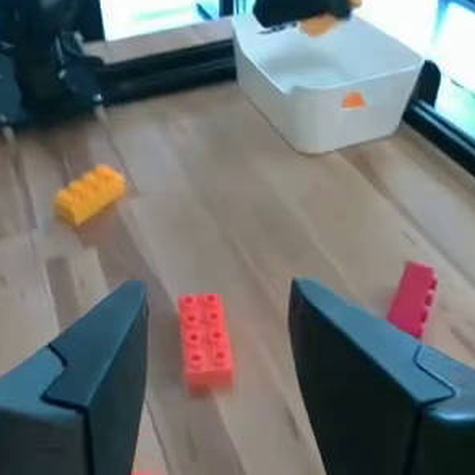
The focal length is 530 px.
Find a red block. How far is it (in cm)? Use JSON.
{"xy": [206, 338], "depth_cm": 36.2}
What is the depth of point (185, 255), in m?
0.448
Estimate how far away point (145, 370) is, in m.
0.096
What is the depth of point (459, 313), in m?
0.391
